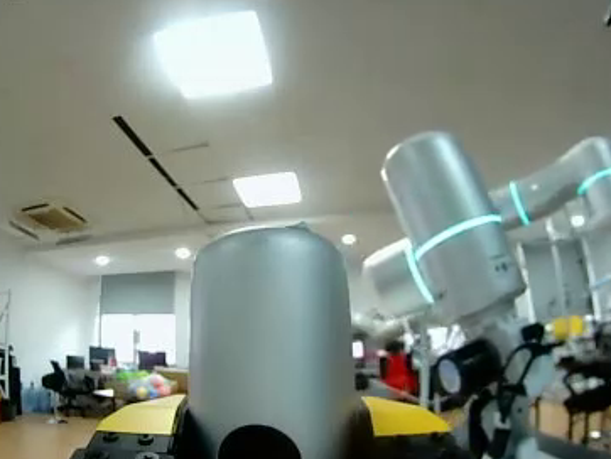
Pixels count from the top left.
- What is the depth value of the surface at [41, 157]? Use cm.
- About 249.9 centimetres.
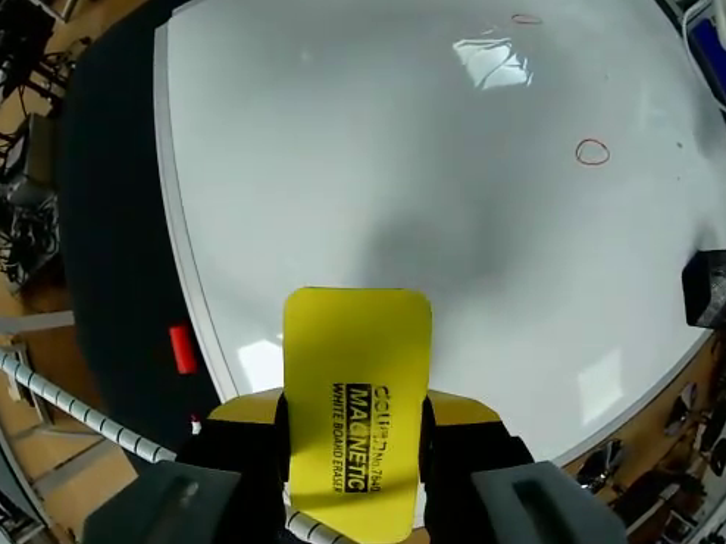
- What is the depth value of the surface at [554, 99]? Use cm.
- About 20.7 centimetres.
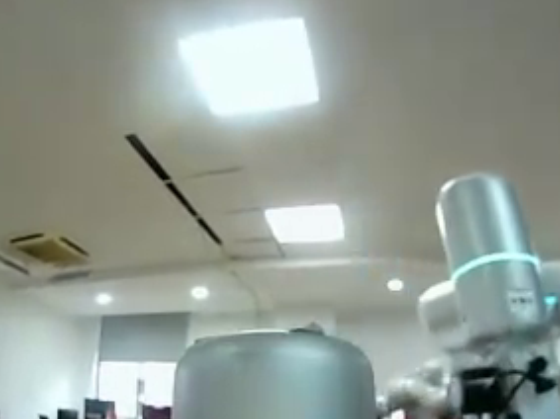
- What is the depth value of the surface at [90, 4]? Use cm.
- About 165.7 centimetres.
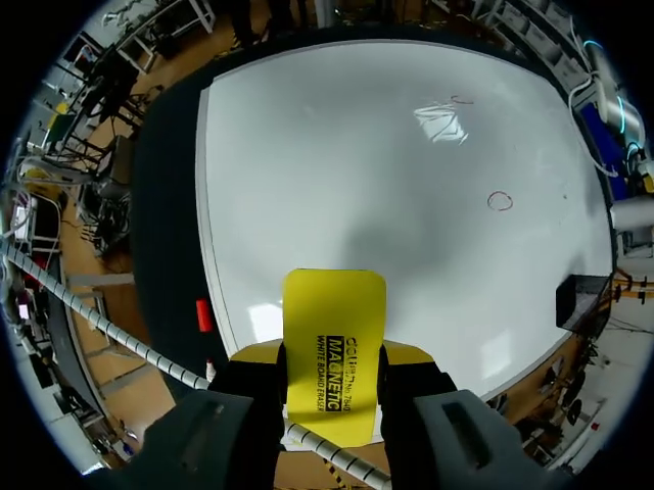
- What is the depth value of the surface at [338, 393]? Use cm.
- About 9.0 centimetres.
